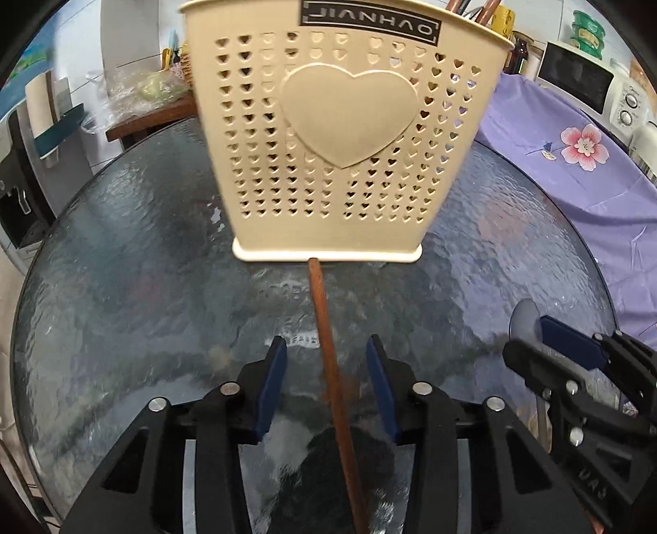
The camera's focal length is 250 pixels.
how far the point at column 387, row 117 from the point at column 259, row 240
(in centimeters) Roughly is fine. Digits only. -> 10
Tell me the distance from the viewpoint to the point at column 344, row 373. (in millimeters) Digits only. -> 125
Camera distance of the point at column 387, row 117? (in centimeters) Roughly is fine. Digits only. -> 9
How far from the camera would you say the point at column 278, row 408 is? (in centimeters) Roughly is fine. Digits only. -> 11
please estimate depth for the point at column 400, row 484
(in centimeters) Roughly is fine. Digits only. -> 9
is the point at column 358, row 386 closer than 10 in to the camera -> yes
